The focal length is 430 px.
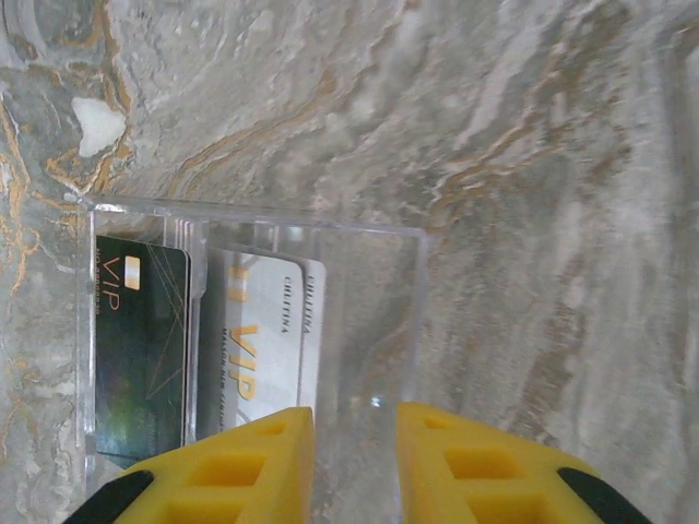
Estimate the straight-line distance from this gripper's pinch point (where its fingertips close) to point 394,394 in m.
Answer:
0.118

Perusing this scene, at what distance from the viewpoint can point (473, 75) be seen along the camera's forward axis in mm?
194

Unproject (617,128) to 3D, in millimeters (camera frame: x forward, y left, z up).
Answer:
(216, -136, 69)

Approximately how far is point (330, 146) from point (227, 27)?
0.061 m

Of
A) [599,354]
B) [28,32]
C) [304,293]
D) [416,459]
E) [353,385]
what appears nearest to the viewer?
[416,459]

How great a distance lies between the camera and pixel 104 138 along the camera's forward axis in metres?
0.161

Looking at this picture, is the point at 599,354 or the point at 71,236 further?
the point at 599,354

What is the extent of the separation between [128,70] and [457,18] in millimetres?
139

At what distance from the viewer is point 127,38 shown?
0.521 ft

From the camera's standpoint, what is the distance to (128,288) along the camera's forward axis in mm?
143

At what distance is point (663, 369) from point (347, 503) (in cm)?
19.6

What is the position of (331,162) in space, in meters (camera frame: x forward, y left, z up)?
(0.184, 0.008, 0.043)

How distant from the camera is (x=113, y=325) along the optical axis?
5.73 inches

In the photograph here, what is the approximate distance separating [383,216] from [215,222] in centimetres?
7.3

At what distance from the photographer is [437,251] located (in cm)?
20.2

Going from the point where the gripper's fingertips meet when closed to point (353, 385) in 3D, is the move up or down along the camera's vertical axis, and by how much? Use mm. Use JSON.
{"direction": "down", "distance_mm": 23}

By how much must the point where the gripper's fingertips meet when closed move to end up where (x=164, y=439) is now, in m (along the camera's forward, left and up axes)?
(0.050, 0.064, -0.024)

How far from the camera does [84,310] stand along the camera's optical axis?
0.168 m

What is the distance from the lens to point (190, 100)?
16.7cm

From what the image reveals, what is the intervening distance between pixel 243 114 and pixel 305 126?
0.026m

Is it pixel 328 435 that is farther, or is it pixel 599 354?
pixel 599 354

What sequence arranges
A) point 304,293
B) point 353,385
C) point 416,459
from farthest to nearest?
point 353,385, point 304,293, point 416,459

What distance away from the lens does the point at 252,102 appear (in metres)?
0.173

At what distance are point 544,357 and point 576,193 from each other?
0.087 meters

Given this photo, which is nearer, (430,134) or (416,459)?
(416,459)

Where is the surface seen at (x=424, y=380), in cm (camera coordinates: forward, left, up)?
(20.9, -3.6, -5.8)

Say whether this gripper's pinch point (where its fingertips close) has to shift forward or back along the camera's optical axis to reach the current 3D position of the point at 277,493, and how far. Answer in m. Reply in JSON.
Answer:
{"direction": "back", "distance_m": 0.035}
